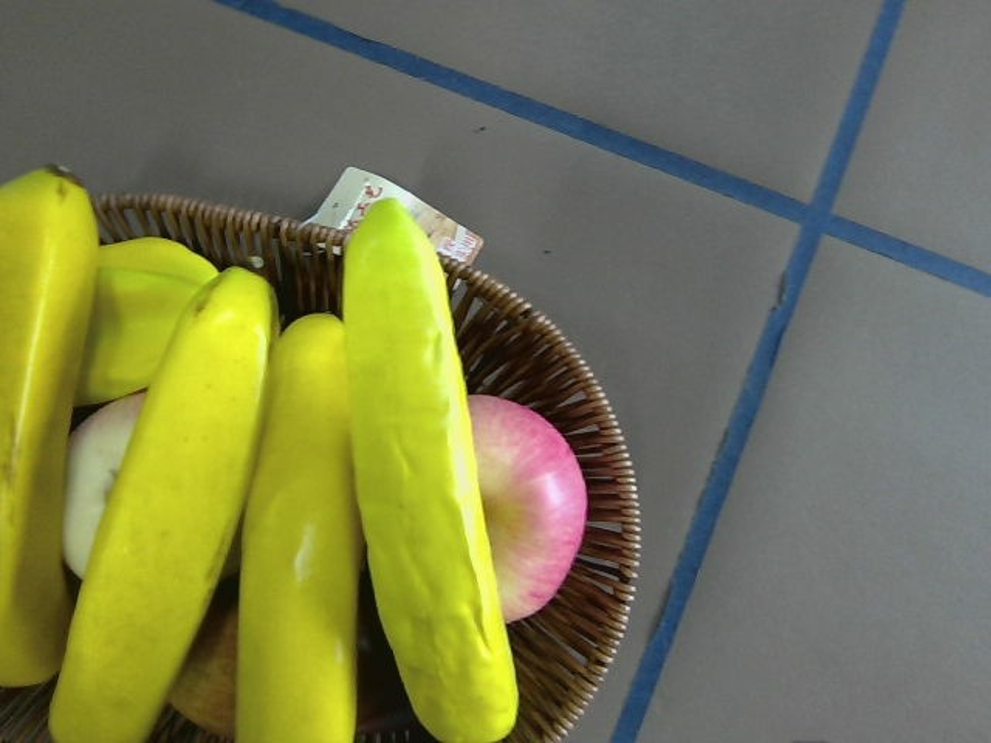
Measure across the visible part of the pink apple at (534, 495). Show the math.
Physical size: about 6.8 cm
Opposite edges: (519, 404), (551, 597)
Size in the image = sqrt((551 - 519)^2 + (597 - 404)^2) = 196 px
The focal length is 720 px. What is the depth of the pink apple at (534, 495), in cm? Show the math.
Distance from the camera = focal length * physical size / size in the image = 720 * 6.8 / 196 = 25.0 cm
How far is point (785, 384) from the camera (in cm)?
32.2
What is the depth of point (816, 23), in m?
0.333
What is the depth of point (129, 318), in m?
0.256
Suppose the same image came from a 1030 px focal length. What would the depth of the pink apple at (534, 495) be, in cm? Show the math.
Distance from the camera = focal length * physical size / size in the image = 1030 * 6.8 / 196 = 35.7 cm
